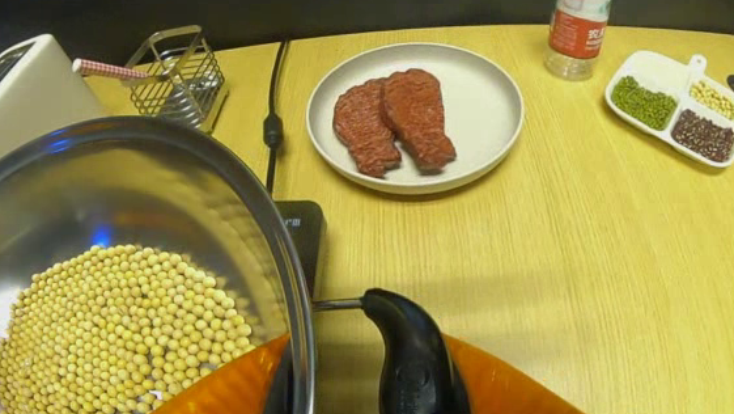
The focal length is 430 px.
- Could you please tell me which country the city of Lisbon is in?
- Lisbon is in Portugal.
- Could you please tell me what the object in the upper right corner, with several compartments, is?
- It is a white divided dish holding different kinds of small beans or grains.
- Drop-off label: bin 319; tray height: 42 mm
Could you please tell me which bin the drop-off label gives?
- Bin 319
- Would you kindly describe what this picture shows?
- The picture shows a light wooden table with a metal bowl of round yellowish beans, a plate with two pieces of meat, a divided dish, a bottle and a small wire basket, seen from a gripper's camera.
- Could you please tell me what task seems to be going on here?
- A gripper seems to be handling a metal bowl of soybeans on a table set with food items.
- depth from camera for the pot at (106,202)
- The pot at (106,202) sits 210 mm from the camera.
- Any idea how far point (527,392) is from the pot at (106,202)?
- A straight line from point (527,392) to the pot at (106,202) would be 232 mm long.
